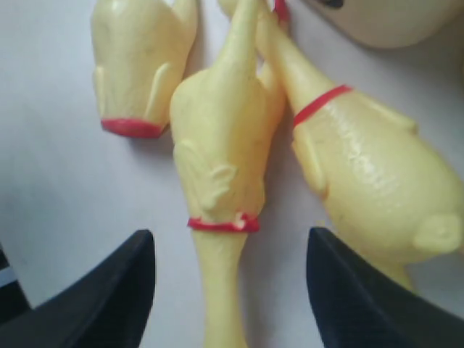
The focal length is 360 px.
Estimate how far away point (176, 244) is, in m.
0.31
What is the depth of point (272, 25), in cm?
27.5
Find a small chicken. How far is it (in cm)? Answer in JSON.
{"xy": [143, 38], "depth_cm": 27.5}
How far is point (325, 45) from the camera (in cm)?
30.8
